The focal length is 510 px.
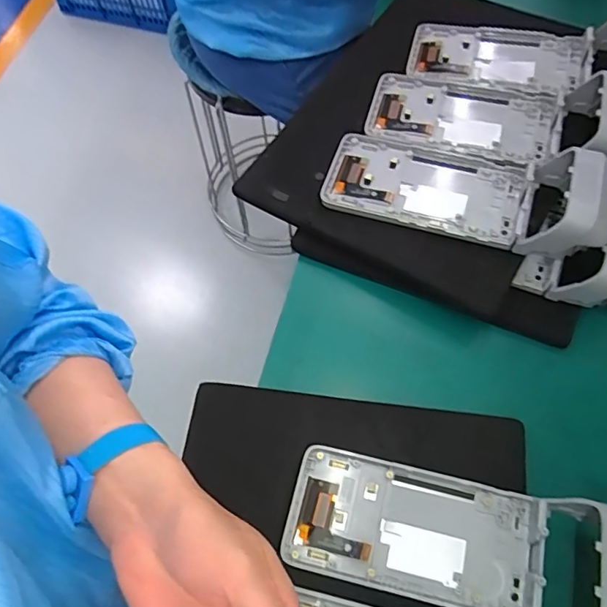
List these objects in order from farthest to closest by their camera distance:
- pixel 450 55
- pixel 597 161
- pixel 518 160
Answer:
1. pixel 450 55
2. pixel 518 160
3. pixel 597 161

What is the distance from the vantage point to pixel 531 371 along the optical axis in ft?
1.34

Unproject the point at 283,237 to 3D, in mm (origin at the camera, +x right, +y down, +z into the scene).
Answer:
(-45, -155, 1251)

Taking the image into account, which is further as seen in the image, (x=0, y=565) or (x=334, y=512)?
(x=334, y=512)

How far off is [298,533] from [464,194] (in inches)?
11.63

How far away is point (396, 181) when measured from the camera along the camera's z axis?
17.35 inches

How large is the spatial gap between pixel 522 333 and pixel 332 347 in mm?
167

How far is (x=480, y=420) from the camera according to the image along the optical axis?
1.202ft

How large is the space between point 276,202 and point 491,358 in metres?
0.23

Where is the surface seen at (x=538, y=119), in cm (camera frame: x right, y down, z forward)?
(20.6, -15.9, 44.6)

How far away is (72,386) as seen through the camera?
1.152ft

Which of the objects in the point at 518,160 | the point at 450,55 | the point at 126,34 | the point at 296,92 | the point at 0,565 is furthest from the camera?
the point at 126,34

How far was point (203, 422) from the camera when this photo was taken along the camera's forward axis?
0.39 m

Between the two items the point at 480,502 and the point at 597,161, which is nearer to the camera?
the point at 480,502

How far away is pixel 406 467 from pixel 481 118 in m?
0.32

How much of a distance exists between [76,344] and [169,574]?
186mm

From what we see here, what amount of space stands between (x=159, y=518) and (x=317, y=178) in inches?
11.90

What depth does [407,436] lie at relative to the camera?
36.7cm

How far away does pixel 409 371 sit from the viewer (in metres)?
0.45

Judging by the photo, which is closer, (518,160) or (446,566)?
(446,566)

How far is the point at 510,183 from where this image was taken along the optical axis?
423 millimetres

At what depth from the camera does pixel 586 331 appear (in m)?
0.39

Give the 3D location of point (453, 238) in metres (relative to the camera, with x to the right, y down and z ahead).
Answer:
(0.123, -0.052, 0.411)
